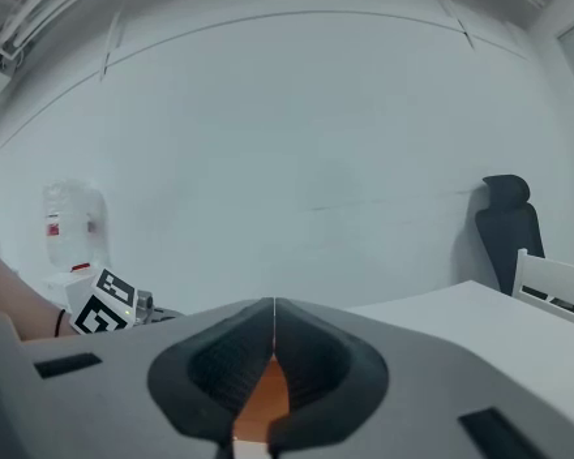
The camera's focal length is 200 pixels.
(1) The spot at (393, 168): less than 0.4 meters from camera?
Solution: no
(2) Estimate the true distance between the spot at (138, 265) and the spot at (388, 163).
Solution: approximately 1.285 meters
(3) Please report the distance between the lens and the spot at (269, 183).
Solution: approximately 0.796 meters
(4) Between the spot at (269, 183) and the spot at (393, 168), what's the distance?
Solution: approximately 0.548 meters
(5) Could you work out the distance between the spot at (411, 136) and the spot at (191, 221)?
Solution: approximately 1.082 meters
(6) What's the distance from my viewpoint to the spot at (411, 136)?
Solution: approximately 0.760 meters
(7) what is distance of the spot at (138, 265) to the camera
Solution: approximately 0.861 meters
